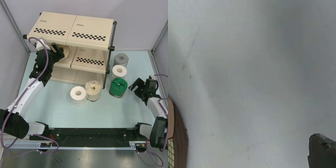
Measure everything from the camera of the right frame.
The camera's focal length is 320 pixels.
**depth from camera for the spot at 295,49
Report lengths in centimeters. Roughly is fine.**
Approx. 18 cm

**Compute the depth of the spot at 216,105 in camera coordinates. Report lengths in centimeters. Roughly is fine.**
Approx. 21 cm

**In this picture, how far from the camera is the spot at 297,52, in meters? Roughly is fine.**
Approx. 0.18 m

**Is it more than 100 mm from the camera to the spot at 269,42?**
Yes

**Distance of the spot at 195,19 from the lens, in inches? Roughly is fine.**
Approx. 8 in

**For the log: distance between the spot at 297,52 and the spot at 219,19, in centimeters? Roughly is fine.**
Approx. 5 cm

